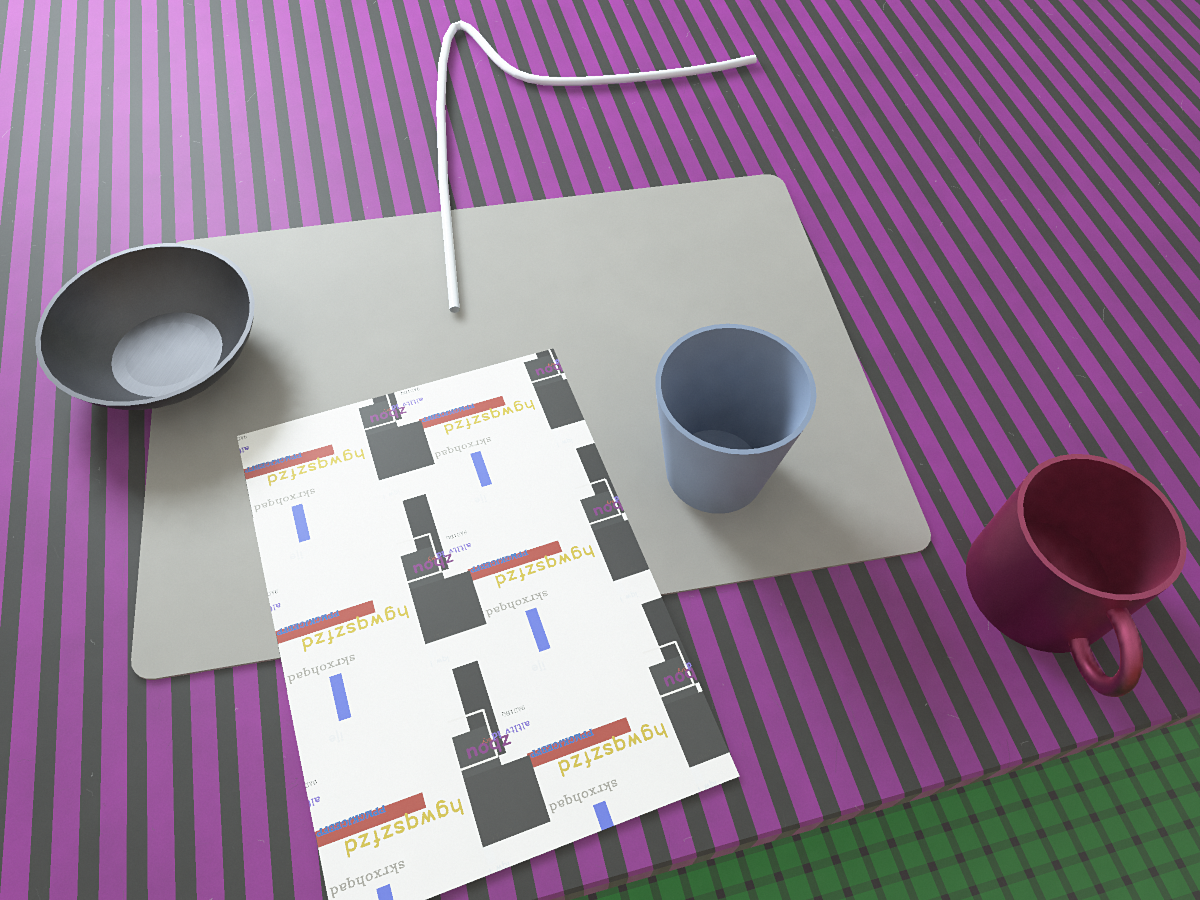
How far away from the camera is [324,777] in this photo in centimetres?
47.2

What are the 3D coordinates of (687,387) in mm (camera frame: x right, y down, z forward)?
(52, -37, 547)

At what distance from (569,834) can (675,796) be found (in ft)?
0.186

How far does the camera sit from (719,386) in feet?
1.826

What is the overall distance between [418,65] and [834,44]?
14.28 inches

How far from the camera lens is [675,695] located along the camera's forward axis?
19.64 inches

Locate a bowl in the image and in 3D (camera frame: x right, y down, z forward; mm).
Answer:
(146, 326), at (-305, -83, 621)

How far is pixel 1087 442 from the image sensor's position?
595 millimetres

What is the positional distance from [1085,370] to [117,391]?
2.090ft

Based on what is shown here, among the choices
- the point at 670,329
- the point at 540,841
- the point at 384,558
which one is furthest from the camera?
the point at 670,329

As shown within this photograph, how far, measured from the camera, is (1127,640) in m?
0.454

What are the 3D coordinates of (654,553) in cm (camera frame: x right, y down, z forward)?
(3.2, 6.1, 54.4)

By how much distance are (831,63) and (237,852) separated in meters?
0.738

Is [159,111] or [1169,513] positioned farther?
[159,111]

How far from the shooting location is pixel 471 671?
50.3cm

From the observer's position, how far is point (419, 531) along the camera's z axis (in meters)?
0.548

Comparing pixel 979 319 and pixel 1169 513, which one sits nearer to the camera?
pixel 1169 513

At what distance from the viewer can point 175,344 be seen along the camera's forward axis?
2.012 ft
